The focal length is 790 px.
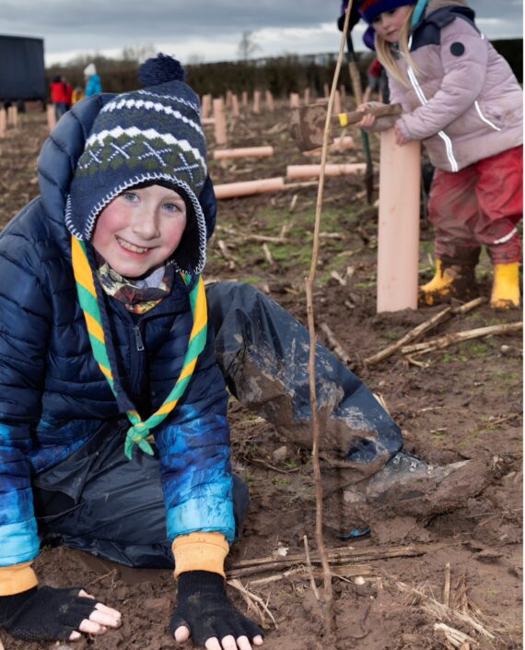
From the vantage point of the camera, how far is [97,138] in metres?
2.06

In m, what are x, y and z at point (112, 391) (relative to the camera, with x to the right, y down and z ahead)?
(-0.43, 0.19, 2.29)

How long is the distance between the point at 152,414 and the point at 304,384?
52 centimetres

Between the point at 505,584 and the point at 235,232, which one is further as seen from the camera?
the point at 235,232

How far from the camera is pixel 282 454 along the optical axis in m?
3.11

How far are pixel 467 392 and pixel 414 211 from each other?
1.16m

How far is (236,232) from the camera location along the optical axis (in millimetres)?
6855

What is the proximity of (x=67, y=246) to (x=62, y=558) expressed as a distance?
3.52ft

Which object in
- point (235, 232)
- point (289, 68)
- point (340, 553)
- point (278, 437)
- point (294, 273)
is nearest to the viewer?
point (340, 553)

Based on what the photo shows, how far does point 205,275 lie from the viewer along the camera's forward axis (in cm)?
579

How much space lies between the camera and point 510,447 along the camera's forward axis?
10.2 feet

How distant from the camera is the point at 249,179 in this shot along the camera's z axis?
958 cm

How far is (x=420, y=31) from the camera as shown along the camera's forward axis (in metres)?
4.20

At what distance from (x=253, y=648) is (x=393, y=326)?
2.64 m

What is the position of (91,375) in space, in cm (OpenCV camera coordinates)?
(-50, 15, 232)

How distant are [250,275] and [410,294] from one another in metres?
1.50

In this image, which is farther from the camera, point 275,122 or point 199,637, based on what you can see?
point 275,122

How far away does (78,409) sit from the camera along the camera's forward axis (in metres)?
2.41

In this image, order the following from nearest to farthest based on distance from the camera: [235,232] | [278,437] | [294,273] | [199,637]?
1. [199,637]
2. [278,437]
3. [294,273]
4. [235,232]

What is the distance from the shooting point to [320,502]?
1.84 meters

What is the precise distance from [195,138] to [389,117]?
7.63 feet

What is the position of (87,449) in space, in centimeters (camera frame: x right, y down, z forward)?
(-57, 40, 256)

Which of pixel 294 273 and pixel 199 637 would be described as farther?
pixel 294 273
